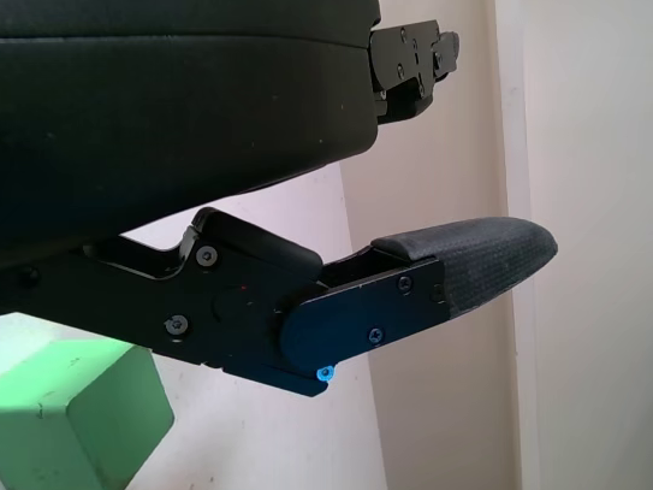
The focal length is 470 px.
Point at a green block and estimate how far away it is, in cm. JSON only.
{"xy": [69, 430], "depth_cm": 15.9}
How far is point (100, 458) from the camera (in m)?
0.167
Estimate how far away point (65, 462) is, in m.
0.166
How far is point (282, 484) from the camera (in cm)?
41.5
